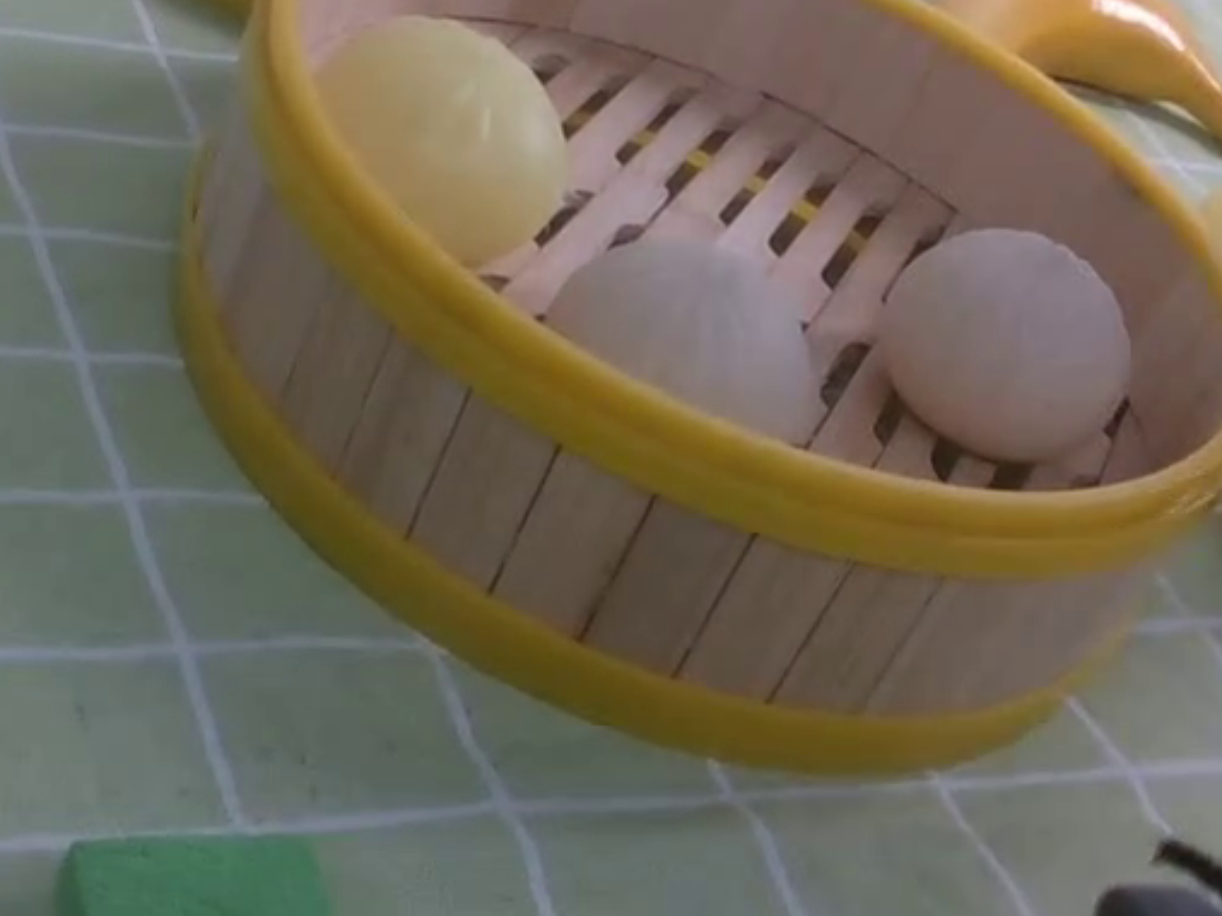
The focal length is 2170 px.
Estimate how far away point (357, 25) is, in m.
0.476
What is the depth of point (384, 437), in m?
0.383
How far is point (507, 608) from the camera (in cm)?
38.5
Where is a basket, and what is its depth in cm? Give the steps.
Pixel: (832, 603)
Opposite edges: (241, 105), (1152, 561)
Span in the image = sqrt((1152 - 241)^2 + (561 - 105)^2) = 1019 px
True span: about 18.7 cm
Depth = focal length * true span / span in the image = 2170 * 18.7 / 1019 = 39.8 cm
